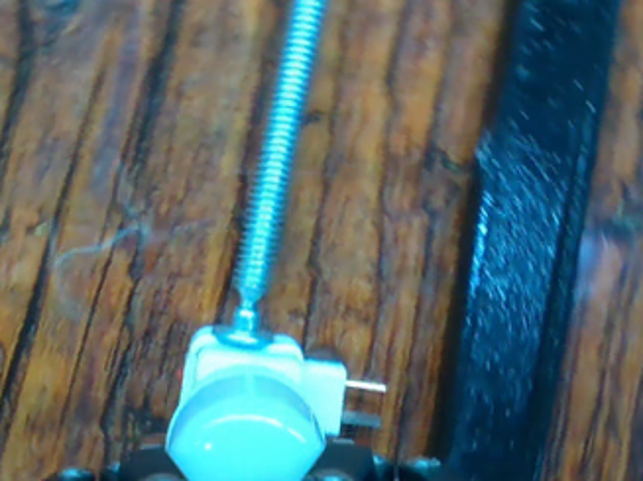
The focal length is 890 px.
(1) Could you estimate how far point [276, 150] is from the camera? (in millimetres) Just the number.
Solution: 340
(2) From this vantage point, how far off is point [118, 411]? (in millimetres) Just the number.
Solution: 361
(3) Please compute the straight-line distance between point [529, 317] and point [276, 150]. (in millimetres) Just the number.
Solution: 122
